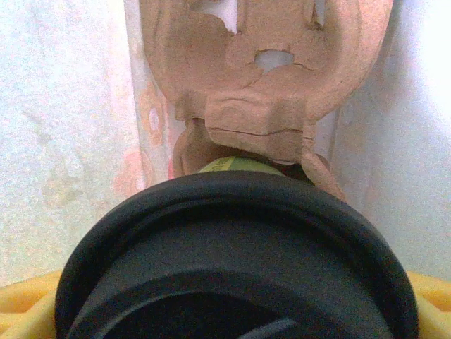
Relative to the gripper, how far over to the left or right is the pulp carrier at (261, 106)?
right by 1.2 centimeters
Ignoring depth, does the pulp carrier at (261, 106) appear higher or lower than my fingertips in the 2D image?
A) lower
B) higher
B) higher
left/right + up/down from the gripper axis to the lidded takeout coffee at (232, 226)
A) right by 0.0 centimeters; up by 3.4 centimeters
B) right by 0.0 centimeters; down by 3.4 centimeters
A) right by 0.0 centimeters; up by 3.4 centimeters
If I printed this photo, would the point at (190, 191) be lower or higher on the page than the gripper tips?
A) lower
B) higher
B) higher
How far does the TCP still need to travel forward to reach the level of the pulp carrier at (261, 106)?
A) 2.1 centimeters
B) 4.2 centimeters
B) 4.2 centimeters
